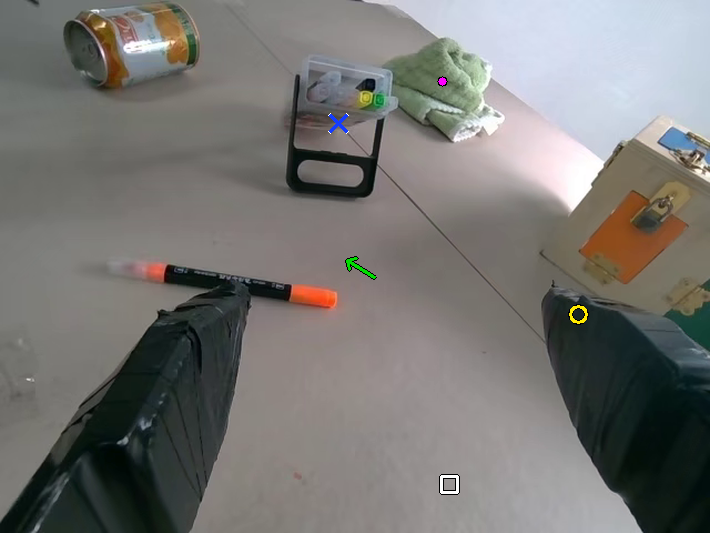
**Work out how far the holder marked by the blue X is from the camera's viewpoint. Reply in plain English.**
0.384 metres.

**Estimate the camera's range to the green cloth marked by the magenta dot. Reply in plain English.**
Approximately 0.501 metres.

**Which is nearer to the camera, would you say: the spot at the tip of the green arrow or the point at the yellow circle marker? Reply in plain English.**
The point at the yellow circle marker is the nearer one.

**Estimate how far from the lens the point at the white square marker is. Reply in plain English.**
Somewhere near 0.219 metres.

